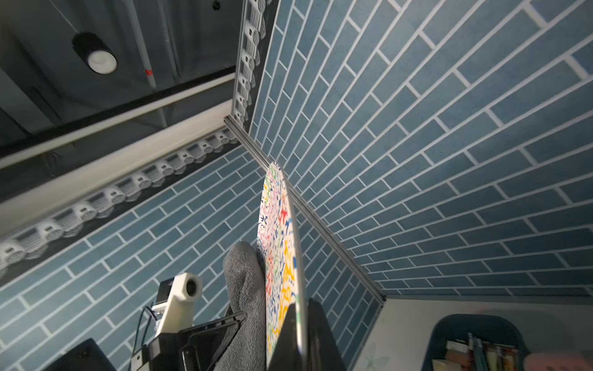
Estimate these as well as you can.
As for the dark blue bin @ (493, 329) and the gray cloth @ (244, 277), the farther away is the dark blue bin.
